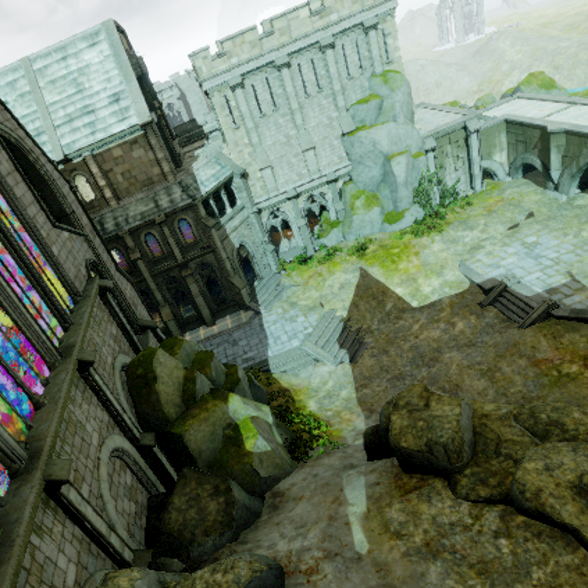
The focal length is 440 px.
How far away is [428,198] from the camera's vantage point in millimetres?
35039

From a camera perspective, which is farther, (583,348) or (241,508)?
(583,348)

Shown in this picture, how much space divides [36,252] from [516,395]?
2270cm

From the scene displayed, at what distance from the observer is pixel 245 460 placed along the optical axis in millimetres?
16550

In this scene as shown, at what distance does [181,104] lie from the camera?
66337mm

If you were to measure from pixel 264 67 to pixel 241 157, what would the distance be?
6.04 m

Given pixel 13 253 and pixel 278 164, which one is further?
pixel 278 164

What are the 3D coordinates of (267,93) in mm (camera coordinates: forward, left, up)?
(31376, 2032, 13887)

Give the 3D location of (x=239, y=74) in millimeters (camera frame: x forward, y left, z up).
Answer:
(30091, 3813, 14711)

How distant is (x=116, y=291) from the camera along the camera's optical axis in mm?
22165

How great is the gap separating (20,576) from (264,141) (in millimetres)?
29796

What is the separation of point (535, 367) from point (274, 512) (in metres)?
15.6

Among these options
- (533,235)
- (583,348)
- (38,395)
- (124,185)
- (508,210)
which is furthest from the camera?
(508,210)

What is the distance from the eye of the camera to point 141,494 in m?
15.8

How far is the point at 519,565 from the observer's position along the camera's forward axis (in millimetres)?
10460

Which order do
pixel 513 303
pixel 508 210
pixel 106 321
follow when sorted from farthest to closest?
1. pixel 508 210
2. pixel 513 303
3. pixel 106 321

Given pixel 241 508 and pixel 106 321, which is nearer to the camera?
pixel 241 508

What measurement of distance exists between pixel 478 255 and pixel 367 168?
9.93m

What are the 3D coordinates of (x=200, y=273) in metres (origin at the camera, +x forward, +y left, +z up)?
(31.80, 6.91, 1.51)

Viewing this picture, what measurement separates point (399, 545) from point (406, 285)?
2099 cm

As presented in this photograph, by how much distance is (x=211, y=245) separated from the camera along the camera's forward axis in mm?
30914

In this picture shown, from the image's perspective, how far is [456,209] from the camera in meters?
37.4

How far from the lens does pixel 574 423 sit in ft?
43.4
